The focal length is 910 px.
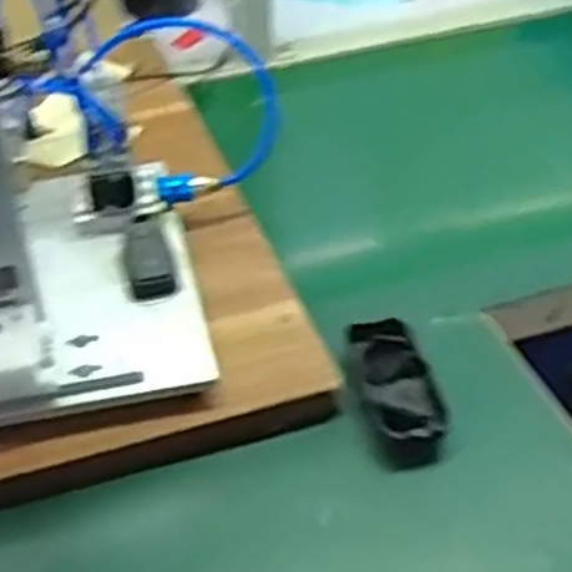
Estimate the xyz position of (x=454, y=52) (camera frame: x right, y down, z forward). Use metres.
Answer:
(0.203, -0.283, 1.112)

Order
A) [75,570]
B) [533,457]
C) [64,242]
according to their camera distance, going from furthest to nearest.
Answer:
[64,242] → [533,457] → [75,570]

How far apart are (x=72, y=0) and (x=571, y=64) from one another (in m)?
0.648

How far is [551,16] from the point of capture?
1.162 m

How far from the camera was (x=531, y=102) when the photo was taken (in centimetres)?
112.9

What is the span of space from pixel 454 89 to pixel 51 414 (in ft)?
2.212

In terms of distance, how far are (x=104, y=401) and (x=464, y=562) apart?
261mm

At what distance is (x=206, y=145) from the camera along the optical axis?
1005 mm

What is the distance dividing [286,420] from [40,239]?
10.05 inches

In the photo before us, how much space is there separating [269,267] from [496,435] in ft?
0.727

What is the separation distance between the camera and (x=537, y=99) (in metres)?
1.131

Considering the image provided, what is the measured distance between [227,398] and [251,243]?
167 millimetres

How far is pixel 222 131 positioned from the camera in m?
1.076

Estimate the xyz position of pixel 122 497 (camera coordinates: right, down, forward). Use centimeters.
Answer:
(-11.3, 14.5, 63.4)

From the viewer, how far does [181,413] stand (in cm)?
66.1

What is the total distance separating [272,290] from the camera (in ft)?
2.484

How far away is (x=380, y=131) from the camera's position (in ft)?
3.549

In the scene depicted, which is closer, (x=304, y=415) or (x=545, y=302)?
(x=304, y=415)

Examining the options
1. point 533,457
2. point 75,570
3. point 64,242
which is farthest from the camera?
point 64,242

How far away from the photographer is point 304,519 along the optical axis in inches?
25.28

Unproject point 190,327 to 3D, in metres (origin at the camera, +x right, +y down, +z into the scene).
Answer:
(-0.072, 0.031, 0.686)

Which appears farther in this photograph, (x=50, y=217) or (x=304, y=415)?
(x=50, y=217)

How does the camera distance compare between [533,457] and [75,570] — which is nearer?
[75,570]
